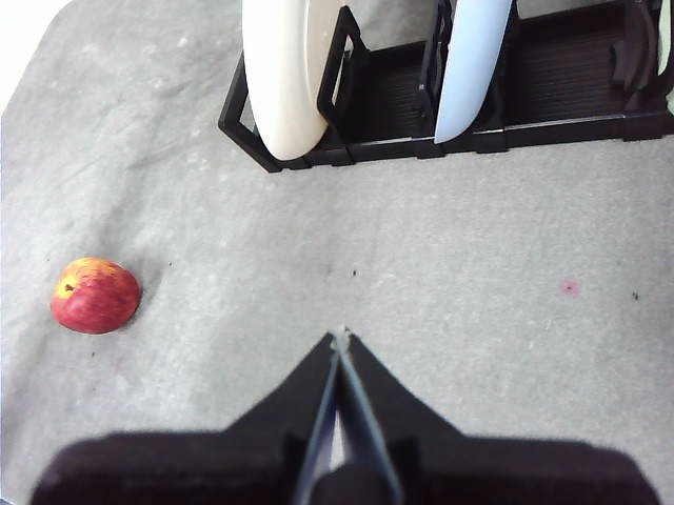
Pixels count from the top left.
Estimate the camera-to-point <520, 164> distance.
The depth is 0.361 m.
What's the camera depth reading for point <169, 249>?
The depth is 0.501 m.
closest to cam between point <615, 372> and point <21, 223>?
It's point <615, 372>.
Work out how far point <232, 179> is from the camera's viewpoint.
Depth: 0.501 m.
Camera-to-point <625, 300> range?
Maybe 0.296 m.
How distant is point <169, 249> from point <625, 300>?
About 0.415 m apart.
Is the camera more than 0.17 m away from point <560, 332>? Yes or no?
Yes
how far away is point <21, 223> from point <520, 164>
Straight line: 0.651 m.
